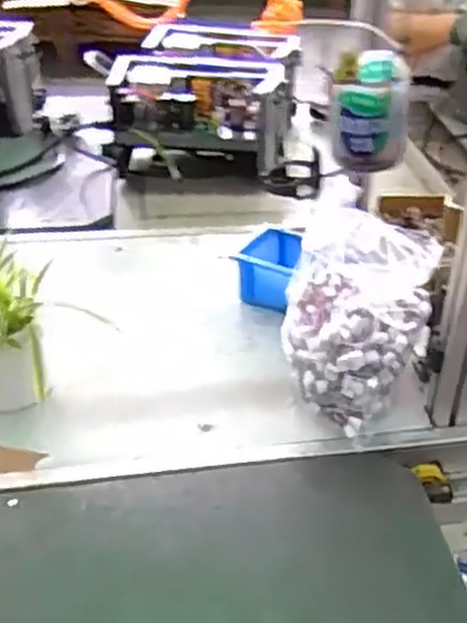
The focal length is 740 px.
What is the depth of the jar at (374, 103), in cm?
57.4
